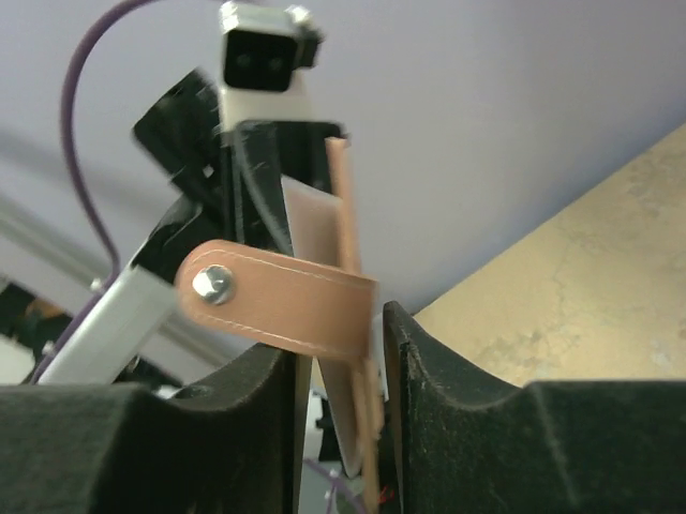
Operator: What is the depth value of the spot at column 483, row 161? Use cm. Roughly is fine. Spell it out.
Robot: Sixty-five centimetres.
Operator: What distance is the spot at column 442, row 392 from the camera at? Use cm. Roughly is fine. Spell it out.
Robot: Seven centimetres.
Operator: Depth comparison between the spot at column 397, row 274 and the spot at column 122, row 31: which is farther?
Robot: The spot at column 397, row 274.
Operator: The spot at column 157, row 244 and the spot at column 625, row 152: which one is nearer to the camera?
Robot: The spot at column 157, row 244.
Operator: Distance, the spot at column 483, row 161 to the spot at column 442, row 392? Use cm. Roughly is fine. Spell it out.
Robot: Sixty-four centimetres.
